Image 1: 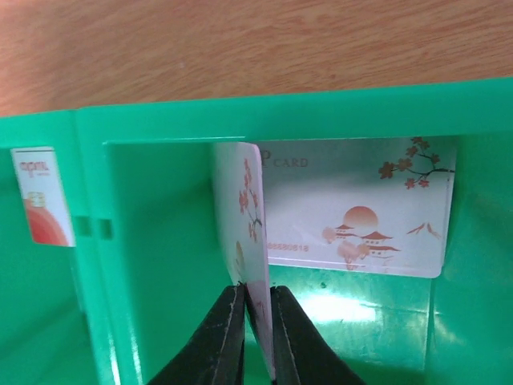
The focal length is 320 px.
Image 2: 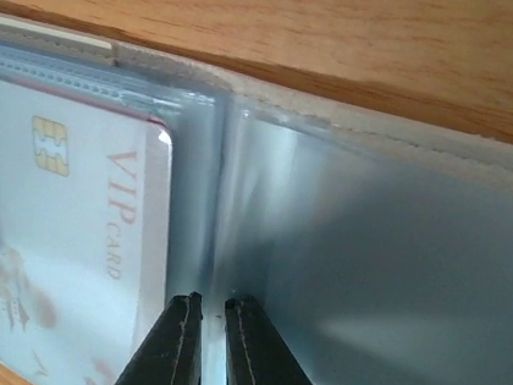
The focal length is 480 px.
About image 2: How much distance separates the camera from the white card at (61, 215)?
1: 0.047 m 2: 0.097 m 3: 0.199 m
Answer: 2
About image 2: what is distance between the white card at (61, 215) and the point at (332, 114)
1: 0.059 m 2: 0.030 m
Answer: 1
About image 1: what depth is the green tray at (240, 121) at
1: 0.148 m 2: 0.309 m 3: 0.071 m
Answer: 3
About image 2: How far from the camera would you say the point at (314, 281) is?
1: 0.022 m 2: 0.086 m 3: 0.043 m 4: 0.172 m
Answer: 2
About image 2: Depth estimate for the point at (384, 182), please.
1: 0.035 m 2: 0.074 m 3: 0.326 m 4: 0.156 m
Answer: 2
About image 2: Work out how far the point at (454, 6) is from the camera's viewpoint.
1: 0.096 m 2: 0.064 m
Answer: 2
